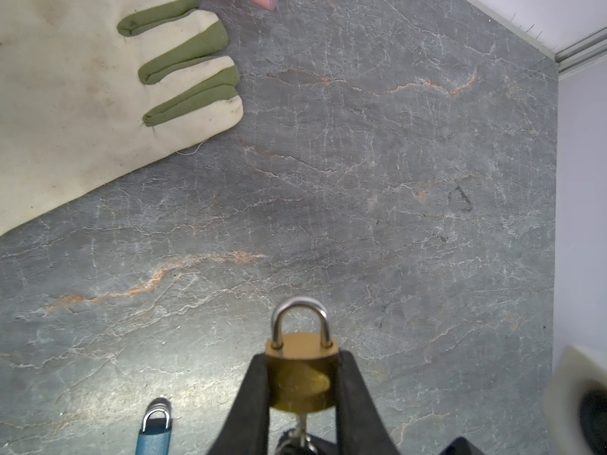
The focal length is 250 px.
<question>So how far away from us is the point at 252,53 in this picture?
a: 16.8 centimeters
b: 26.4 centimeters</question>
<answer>b</answer>
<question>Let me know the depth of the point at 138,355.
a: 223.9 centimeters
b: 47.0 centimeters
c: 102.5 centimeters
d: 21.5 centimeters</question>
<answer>d</answer>
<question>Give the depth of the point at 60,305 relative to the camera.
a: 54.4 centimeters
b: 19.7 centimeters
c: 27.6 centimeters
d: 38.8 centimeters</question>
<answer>b</answer>
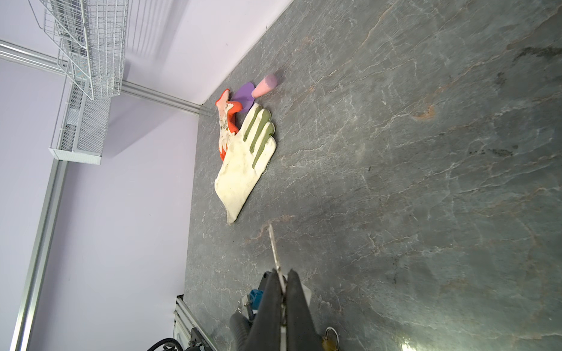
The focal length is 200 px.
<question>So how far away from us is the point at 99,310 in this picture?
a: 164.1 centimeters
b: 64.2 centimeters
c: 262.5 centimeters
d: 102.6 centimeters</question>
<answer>b</answer>
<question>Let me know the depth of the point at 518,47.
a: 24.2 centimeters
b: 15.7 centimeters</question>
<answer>b</answer>
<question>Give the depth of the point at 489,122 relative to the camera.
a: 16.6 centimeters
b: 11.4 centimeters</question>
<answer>a</answer>
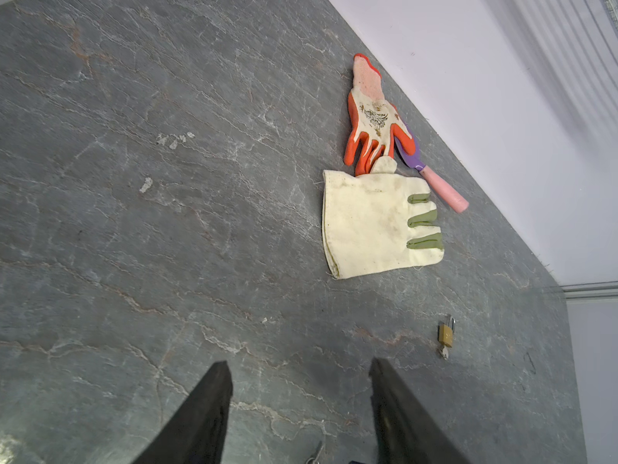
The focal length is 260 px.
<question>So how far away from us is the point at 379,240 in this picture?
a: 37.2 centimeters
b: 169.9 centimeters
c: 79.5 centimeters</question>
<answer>a</answer>
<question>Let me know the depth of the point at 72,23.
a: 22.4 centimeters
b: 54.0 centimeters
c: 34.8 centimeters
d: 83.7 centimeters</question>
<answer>a</answer>
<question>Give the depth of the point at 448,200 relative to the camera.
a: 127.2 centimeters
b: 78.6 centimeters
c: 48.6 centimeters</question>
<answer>c</answer>
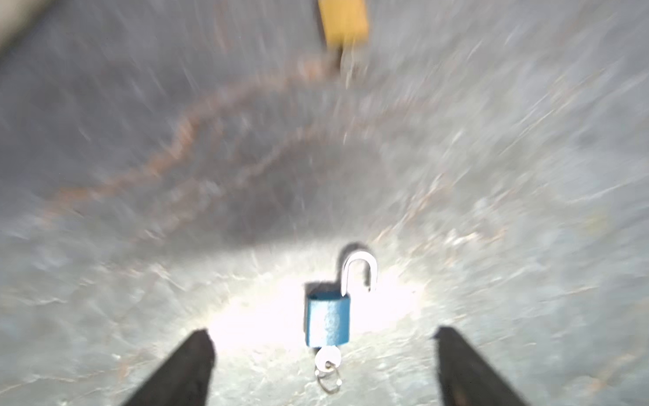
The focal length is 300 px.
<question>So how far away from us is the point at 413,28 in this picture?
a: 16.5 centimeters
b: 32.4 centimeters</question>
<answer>a</answer>
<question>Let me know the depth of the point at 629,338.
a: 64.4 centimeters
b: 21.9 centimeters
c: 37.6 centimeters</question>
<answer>b</answer>
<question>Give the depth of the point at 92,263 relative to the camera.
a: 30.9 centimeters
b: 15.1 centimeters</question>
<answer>b</answer>
